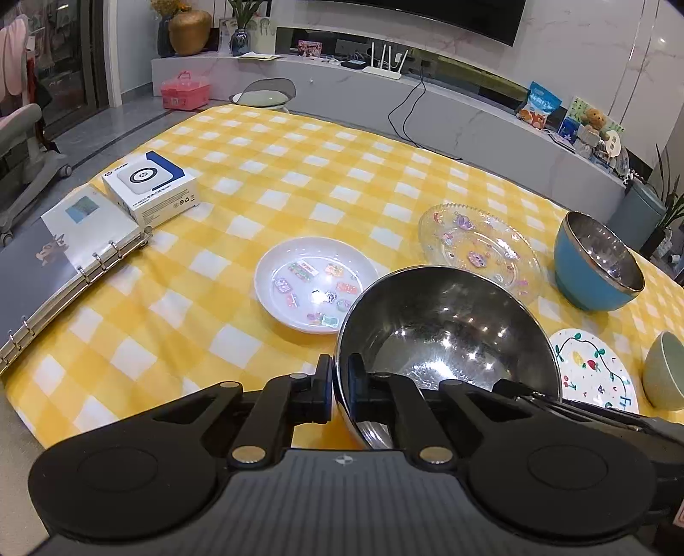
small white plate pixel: (x=316, y=285)
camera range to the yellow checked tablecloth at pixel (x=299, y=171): 14 inches
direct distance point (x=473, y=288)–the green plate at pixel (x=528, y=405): not in frame
